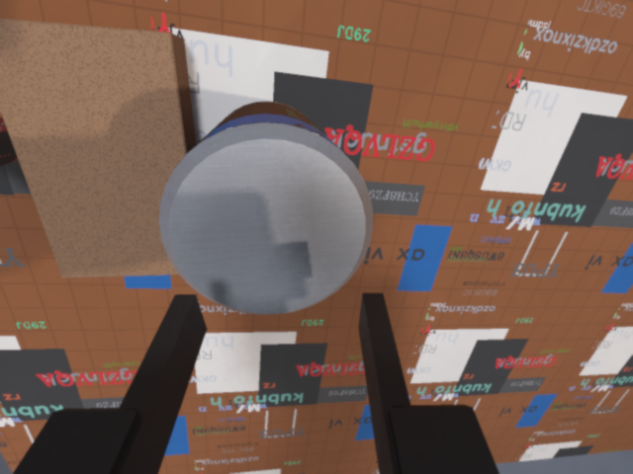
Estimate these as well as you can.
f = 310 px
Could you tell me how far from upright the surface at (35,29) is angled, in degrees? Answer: 89
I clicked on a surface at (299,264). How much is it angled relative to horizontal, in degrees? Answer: 0
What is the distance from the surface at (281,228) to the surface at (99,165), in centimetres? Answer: 12.4
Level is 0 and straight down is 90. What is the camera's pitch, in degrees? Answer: 62
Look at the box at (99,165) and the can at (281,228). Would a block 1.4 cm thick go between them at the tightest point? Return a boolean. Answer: false
